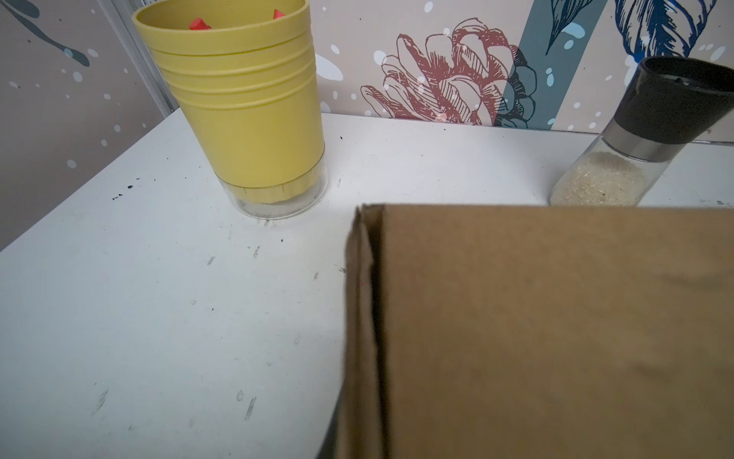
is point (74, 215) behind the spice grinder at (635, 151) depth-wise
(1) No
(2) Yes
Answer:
2
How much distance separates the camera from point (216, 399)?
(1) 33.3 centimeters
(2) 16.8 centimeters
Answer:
2
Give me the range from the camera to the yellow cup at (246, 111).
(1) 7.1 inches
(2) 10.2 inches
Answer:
1
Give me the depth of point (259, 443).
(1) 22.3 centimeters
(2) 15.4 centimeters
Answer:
2
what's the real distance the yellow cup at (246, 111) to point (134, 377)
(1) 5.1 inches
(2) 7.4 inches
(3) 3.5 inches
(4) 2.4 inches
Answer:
2
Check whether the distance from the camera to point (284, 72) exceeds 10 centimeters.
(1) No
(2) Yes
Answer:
2
